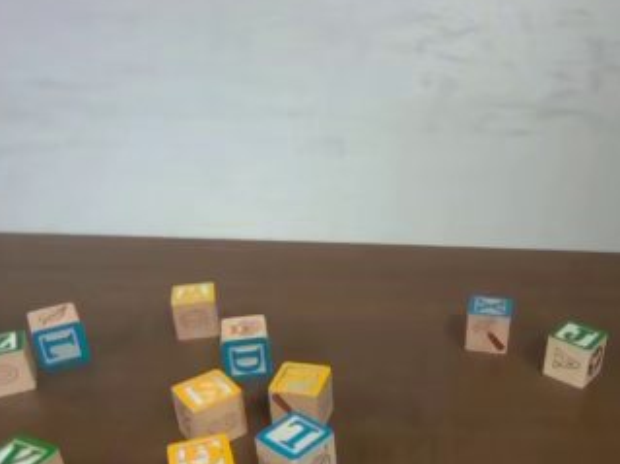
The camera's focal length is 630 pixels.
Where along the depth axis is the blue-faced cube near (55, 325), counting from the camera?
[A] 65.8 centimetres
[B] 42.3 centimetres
[B]
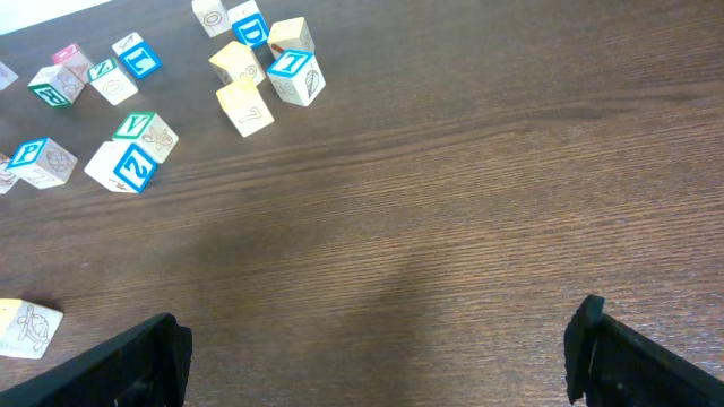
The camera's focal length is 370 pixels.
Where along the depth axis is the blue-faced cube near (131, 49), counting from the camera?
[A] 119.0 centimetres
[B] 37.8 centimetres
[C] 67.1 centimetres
[B]
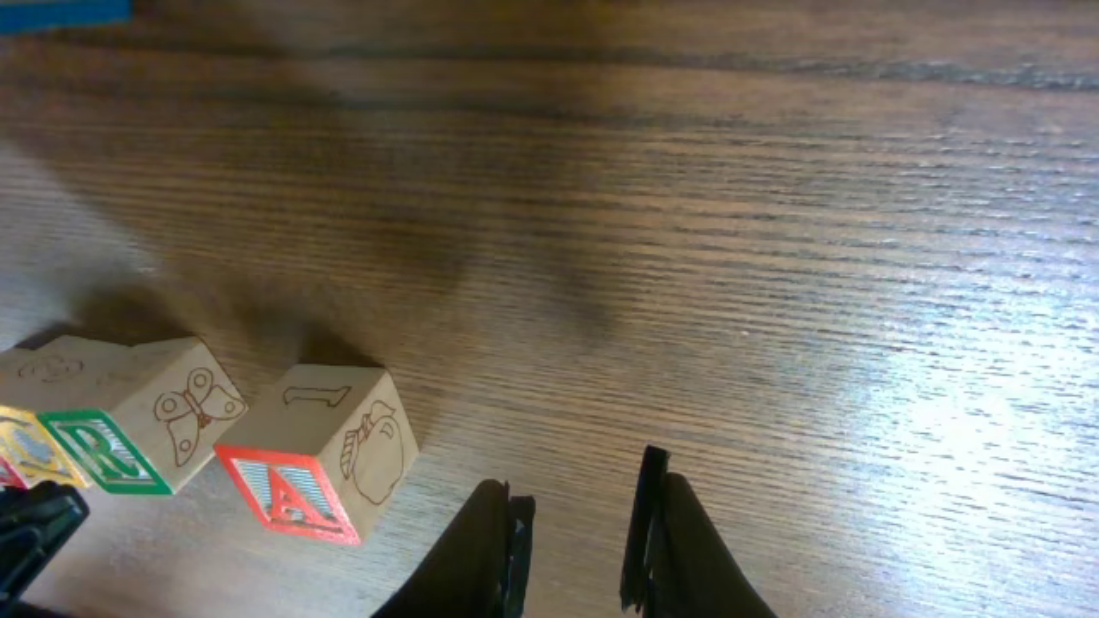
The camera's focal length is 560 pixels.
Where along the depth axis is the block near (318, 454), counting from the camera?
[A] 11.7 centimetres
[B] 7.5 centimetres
[A]
